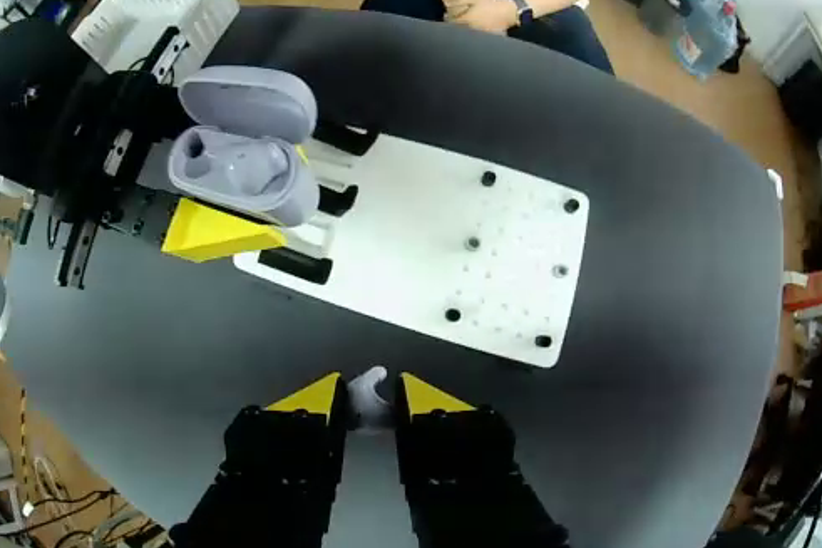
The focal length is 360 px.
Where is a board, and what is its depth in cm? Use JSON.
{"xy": [511, 289], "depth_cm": 27.8}
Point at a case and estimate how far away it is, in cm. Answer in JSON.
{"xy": [246, 146], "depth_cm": 9.9}
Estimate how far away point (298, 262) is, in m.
0.28
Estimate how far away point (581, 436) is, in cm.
25.0
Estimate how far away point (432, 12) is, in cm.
70.9
